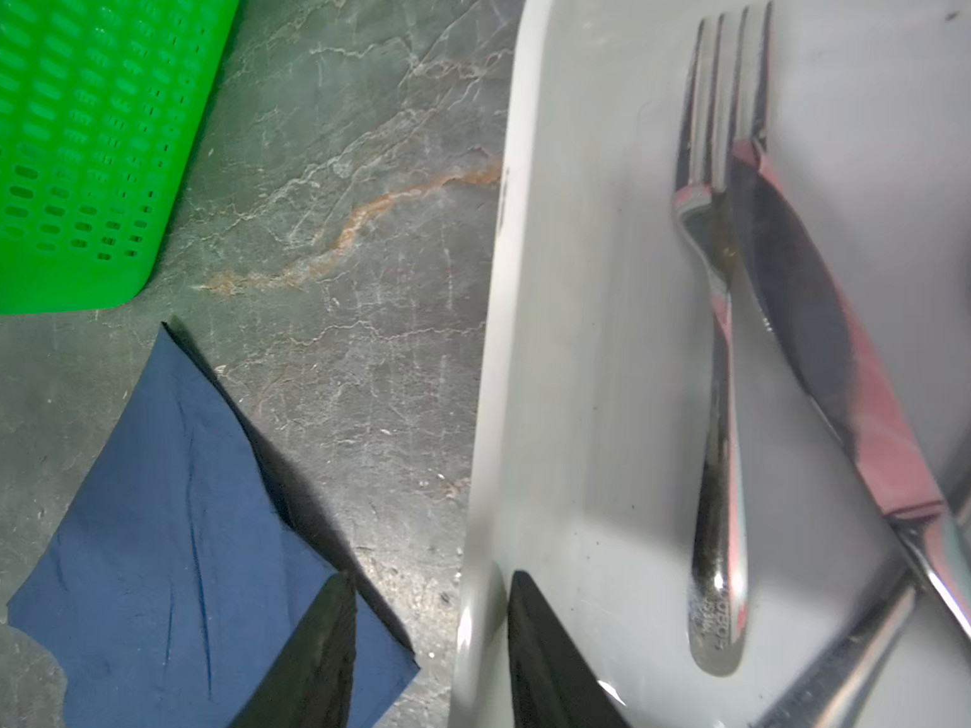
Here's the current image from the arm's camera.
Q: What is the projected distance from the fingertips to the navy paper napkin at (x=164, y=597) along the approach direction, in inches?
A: 3.2 inches
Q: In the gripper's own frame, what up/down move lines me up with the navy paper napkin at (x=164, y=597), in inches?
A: Down by 4.3 inches
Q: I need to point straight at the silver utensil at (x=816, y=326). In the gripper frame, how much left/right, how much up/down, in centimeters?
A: Right by 10.2 centimeters, up by 4.6 centimeters
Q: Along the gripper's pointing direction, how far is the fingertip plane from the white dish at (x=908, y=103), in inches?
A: 2.3 inches
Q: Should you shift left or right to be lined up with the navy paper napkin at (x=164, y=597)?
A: Left
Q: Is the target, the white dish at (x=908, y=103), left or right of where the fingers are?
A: Right
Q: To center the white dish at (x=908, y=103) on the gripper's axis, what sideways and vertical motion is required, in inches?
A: Right by 4.8 inches, up by 3.7 inches
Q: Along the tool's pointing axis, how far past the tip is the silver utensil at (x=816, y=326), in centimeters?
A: 3.9 centimeters
